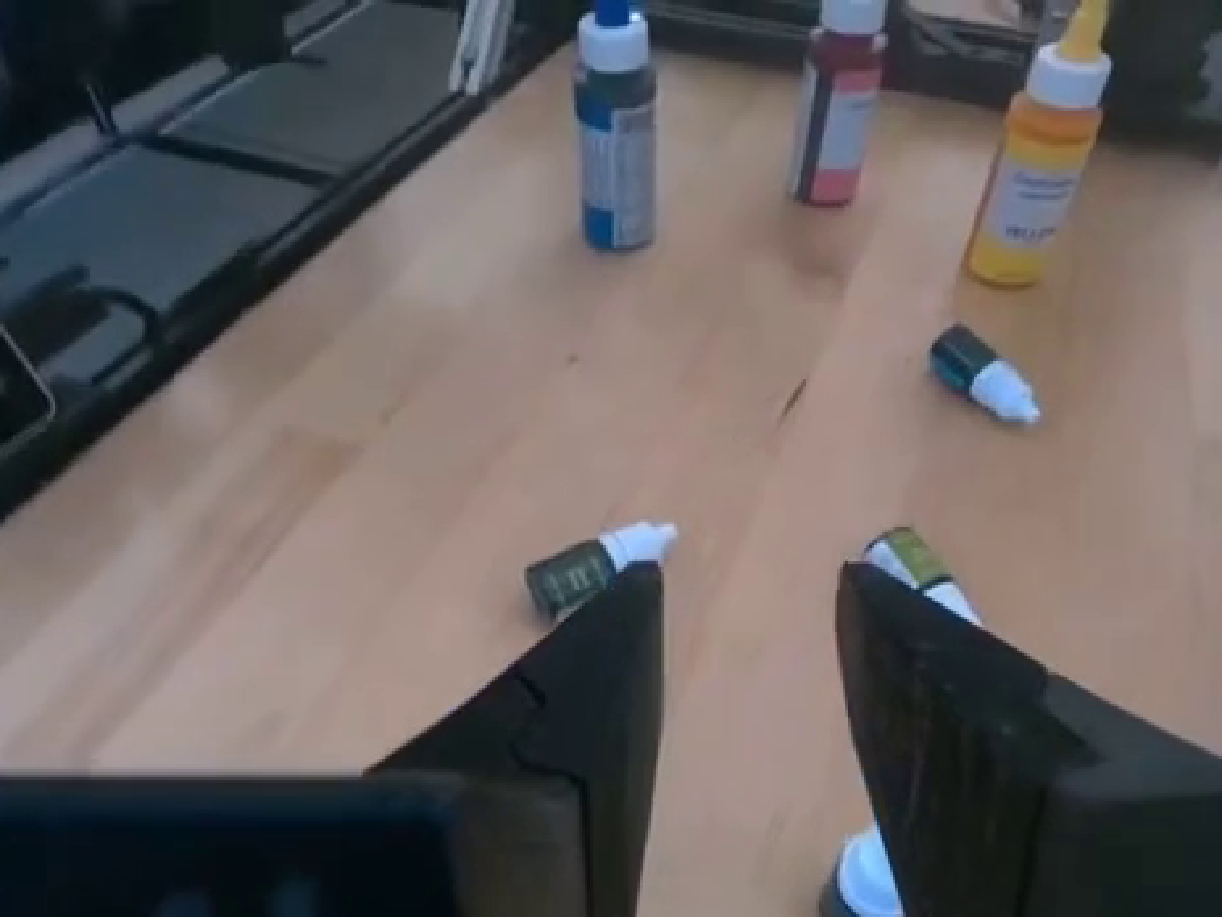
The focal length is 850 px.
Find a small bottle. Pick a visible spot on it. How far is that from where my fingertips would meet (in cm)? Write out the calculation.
Where the fingertips would meet: at (757, 619), depth ≈ 10.9 cm
Small bottle: at (612, 77), depth ≈ 33.3 cm
Forward = object depth - fingertip depth = 33.3 - 10.9 = 22.4 cm
Right of the fingertips ≈ -3.5 cm
Down from the fingertips ≈ -17.4 cm
Distance = √(forward² + right² + down²) = √(22.4² + (-3.5)² + (-17.4)²) = 28.6 cm
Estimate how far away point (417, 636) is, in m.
0.253
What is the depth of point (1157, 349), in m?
0.347
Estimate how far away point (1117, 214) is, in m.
0.415
